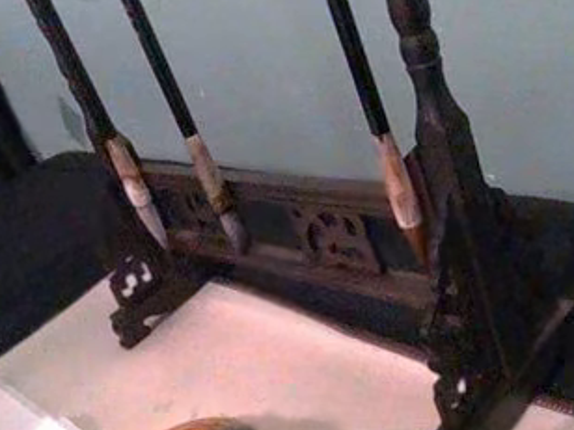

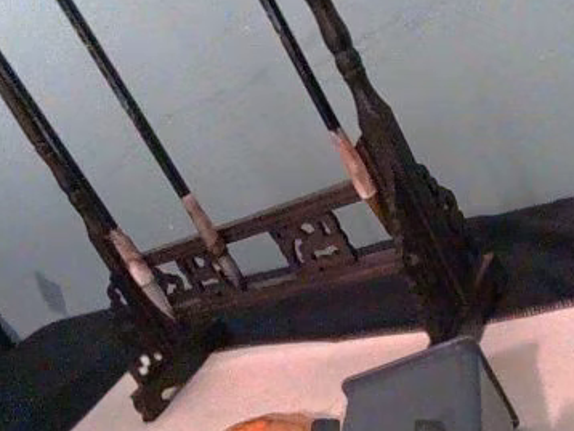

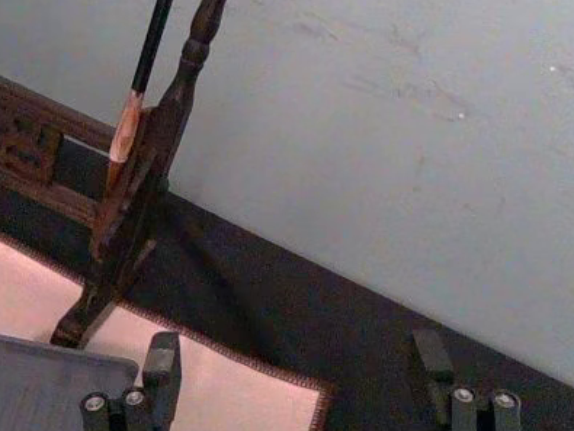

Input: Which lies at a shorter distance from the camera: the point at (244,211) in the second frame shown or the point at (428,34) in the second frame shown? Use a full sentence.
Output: Between the point at (244,211) in the second frame shown and the point at (428,34) in the second frame shown, the one closer to the camera is the point at (428,34) in the second frame shown.
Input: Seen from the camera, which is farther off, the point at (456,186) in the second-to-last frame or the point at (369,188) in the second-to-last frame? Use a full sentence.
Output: Comparing the point at (369,188) in the second-to-last frame and the point at (456,186) in the second-to-last frame, the more distant object is the point at (456,186) in the second-to-last frame.
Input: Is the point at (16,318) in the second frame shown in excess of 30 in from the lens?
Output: Yes.
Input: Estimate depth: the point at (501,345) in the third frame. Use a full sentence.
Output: The distance from the camera to the point at (501,345) in the third frame comes out to 18.2 in.
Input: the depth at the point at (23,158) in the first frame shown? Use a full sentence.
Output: The estimated depth of the point at (23,158) in the first frame shown from the camera is 44.0 in.
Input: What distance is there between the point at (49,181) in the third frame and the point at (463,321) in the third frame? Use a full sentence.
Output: The point at (49,181) in the third frame and the point at (463,321) in the third frame are 12.7 in apart.
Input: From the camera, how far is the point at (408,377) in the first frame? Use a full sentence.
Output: The point at (408,377) in the first frame appears at a camera distance of 14.1 in.
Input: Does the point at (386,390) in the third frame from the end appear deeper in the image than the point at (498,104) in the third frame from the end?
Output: No.
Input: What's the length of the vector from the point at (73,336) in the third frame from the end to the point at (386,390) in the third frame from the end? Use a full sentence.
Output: The point at (386,390) in the third frame from the end lies at a distance from the point at (73,336) in the third frame from the end of about 10.4 in.
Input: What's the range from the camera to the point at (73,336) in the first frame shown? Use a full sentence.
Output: The camera sees the point at (73,336) in the first frame shown at a depth of 20.6 in.
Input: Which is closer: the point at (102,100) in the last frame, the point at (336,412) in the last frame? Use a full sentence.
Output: Comparing the point at (102,100) in the last frame with the point at (336,412) in the last frame, the nearer to the camera is the point at (336,412) in the last frame.
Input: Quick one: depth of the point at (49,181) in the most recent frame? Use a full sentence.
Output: The estimated depth of the point at (49,181) in the most recent frame from the camera is 12.2 in.
